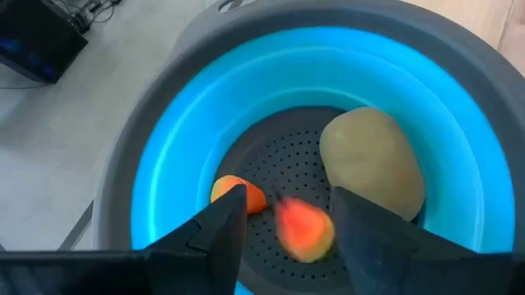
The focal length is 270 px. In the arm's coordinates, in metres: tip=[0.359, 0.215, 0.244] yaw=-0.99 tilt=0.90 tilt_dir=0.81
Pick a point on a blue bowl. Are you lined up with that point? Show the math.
Blue bowl: at (157, 173)
Spot straight below the gripper: (310, 229)
Gap right in the image ≈ -0.086 m
Gap up in the image ≈ 0.030 m
Image right, in the arm's axes = (cos(yaw), sin(yaw)) = (cos(-0.99), sin(-0.99)) = (0.549, -0.836)
Image up, in the arm's axes = (-sin(yaw), cos(yaw)) = (0.836, 0.549)
Move = gap right · image right + gap up · image up = -0.086 · (0.549, -0.836) + 0.030 · (0.836, 0.549) = (-0.022, 0.088) m
Goal = tip + move = (0.359, 0.215) + (-0.022, 0.088) = (0.337, 0.303) m
Distance to move = √((-0.022)² + 0.088²) = 0.091 m
Lined up (within 0.02 m)? 0.091 ≥ 0.02, so no
